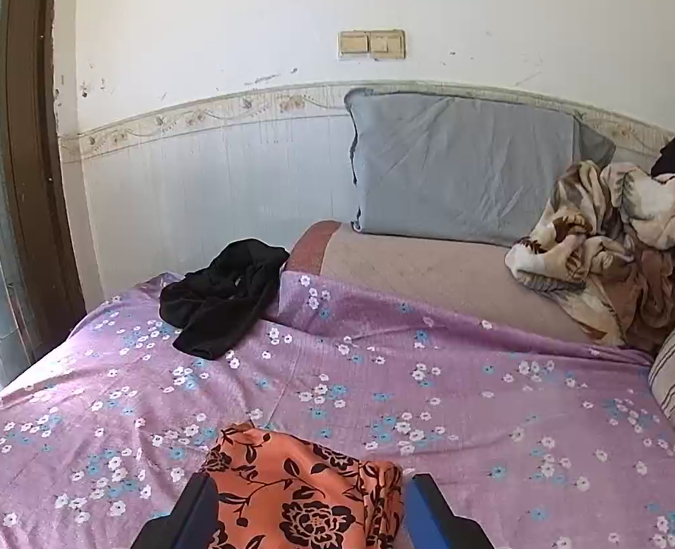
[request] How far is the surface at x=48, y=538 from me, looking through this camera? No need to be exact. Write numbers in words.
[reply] Thirty-two centimetres.
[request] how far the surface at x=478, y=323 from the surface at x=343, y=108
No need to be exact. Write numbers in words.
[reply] Sixty-five centimetres.
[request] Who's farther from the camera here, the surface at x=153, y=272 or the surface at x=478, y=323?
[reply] The surface at x=153, y=272.
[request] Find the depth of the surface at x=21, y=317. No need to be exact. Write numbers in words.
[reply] One hundred two centimetres.
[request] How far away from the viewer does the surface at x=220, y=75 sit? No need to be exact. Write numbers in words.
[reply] One hundred seven centimetres.
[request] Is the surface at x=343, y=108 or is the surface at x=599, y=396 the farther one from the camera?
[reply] The surface at x=343, y=108.
